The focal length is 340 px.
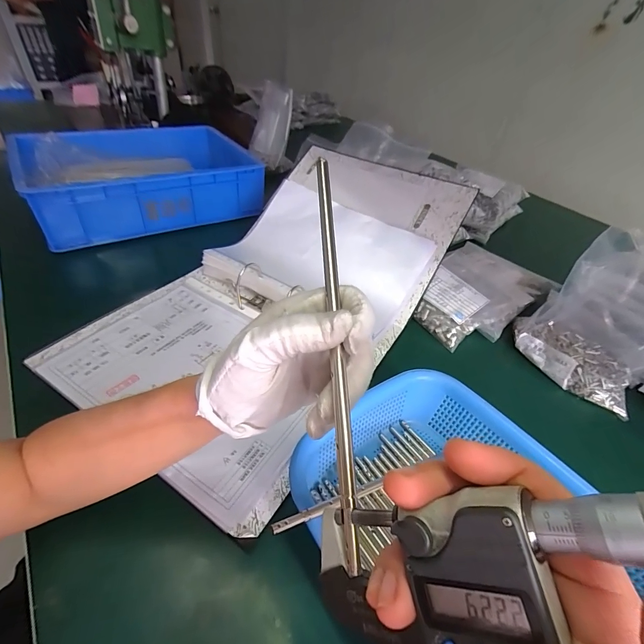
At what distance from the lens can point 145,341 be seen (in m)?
0.432

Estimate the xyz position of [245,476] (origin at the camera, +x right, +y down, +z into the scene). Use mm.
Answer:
(-73, 148, 323)

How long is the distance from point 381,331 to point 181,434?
12.91 inches

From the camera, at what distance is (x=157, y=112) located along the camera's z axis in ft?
2.949

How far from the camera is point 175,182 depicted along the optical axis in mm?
583

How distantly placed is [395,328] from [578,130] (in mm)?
1845

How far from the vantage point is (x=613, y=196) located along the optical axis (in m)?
1.540

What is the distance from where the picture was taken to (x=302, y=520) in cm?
23.3

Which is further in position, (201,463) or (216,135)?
(216,135)

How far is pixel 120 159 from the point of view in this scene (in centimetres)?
70.0

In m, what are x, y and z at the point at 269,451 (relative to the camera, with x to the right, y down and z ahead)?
(-0.054, 0.133, 0.346)

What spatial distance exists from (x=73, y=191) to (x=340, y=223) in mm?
411

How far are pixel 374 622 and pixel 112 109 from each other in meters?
1.219

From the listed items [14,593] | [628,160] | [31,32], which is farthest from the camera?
[31,32]

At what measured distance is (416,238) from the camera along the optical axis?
0.549 meters

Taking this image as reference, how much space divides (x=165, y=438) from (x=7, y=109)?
4.504ft

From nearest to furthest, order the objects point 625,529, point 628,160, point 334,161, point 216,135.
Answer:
point 625,529 < point 334,161 < point 216,135 < point 628,160

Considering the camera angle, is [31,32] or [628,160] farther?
[31,32]

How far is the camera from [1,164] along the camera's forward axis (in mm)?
731

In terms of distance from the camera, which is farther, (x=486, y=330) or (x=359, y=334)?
(x=486, y=330)

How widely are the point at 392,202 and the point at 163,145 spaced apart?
20.28 inches

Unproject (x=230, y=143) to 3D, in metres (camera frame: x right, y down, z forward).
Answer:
(-0.199, -0.389, 0.737)

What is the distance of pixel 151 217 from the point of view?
59.4 cm
